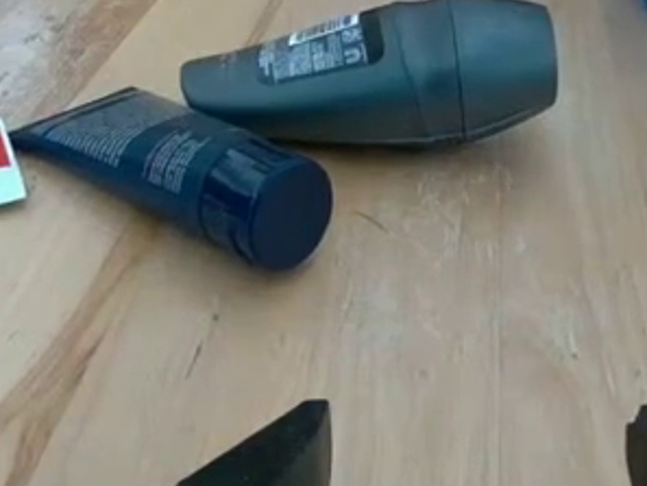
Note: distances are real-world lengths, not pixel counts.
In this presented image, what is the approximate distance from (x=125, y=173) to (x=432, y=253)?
82mm

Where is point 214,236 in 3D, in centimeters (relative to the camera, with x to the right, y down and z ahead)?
(-2.6, -0.1, 18.0)

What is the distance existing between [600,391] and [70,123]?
0.15 meters

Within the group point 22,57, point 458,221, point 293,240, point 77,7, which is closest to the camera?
point 293,240

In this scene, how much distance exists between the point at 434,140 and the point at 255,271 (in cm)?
7.1

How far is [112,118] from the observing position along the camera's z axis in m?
0.20

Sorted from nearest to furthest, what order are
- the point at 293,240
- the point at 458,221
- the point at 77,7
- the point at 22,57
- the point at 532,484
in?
the point at 532,484 → the point at 293,240 → the point at 458,221 → the point at 22,57 → the point at 77,7

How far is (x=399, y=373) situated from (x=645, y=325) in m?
0.07

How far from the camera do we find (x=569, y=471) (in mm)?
141

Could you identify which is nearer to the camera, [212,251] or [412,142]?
[212,251]

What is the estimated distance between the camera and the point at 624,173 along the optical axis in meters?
0.22

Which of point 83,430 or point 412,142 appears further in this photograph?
point 412,142

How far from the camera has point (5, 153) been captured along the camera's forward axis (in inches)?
8.05

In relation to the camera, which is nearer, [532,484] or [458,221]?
[532,484]

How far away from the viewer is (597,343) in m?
0.17

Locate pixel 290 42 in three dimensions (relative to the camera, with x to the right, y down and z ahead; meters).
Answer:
(-0.009, -0.058, 0.219)

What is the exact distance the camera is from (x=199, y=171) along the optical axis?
0.18 m

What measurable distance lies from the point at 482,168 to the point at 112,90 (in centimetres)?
12.1

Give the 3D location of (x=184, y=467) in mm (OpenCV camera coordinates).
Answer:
(-27, 44, 141)

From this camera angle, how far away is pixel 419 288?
0.18 metres

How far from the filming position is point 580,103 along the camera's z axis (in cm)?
25.6

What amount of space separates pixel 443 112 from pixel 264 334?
0.281ft

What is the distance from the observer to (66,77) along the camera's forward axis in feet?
0.82
